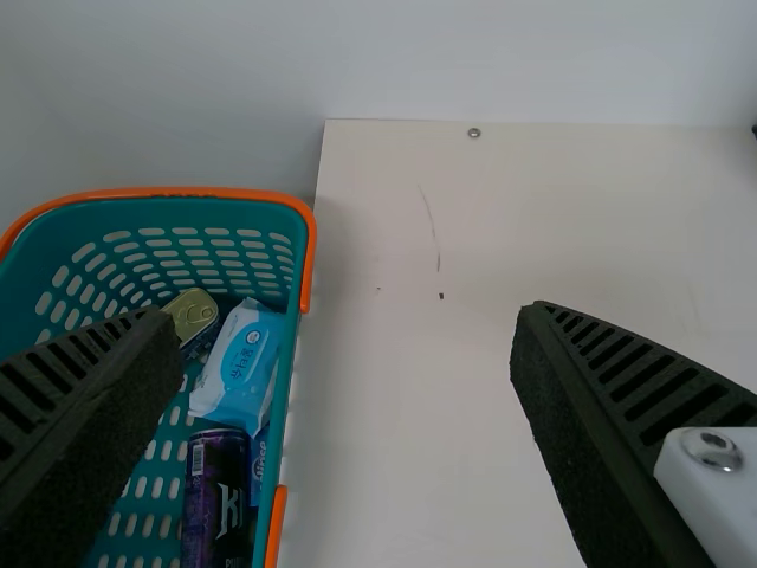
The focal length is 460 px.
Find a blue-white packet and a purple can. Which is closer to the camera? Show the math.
Blue-white packet: pixel (241, 367), depth ≈ 49.0 cm
Purple can: pixel (217, 497), depth ≈ 42.4 cm
Comparison: 42.4 < 49.0
Closer: purple can
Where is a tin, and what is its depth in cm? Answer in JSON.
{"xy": [193, 312], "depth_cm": 52.4}
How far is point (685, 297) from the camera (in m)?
0.419
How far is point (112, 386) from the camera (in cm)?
8.5
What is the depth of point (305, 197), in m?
0.655
